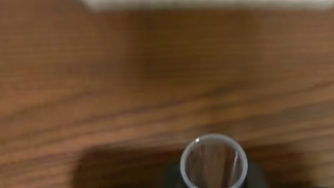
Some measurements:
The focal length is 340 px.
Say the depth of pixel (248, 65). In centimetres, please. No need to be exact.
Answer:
25 centimetres.
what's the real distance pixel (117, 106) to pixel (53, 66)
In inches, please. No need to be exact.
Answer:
2 inches.
